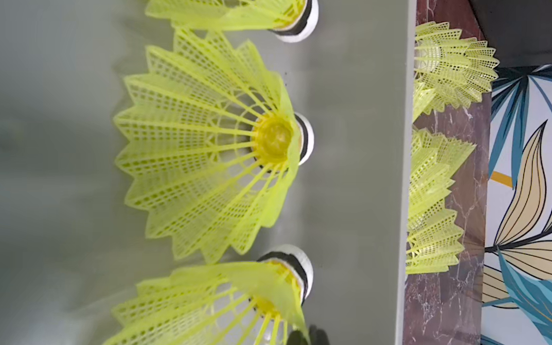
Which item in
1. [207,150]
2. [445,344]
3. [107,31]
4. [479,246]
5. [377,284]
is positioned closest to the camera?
[107,31]

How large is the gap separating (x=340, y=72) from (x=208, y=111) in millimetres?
69

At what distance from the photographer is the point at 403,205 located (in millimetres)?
149

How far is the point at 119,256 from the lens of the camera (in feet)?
0.40

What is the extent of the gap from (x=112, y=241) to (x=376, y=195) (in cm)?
10.5

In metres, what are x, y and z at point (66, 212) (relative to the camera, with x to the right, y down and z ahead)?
(-0.062, 0.011, 0.110)

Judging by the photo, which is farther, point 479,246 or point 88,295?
point 479,246

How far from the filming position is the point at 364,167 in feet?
0.52

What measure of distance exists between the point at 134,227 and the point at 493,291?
0.68 meters

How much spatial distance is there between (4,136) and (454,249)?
0.795ft

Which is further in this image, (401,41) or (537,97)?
(537,97)

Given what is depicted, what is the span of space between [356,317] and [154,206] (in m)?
0.10

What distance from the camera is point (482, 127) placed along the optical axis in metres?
0.52

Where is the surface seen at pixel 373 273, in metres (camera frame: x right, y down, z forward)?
(0.045, 0.042, 0.156)

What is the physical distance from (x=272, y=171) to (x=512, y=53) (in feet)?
1.82

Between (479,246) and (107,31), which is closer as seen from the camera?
(107,31)

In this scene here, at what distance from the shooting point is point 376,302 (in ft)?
0.51

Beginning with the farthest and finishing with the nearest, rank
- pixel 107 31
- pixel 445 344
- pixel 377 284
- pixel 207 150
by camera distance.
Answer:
pixel 445 344 → pixel 377 284 → pixel 207 150 → pixel 107 31

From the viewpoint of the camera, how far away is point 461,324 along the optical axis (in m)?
0.47

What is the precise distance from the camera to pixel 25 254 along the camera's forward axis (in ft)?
0.34

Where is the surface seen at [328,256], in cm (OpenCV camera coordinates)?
(2.6, 3.8, 16.9)

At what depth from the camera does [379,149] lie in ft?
0.50

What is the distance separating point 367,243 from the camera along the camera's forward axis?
15.7 cm
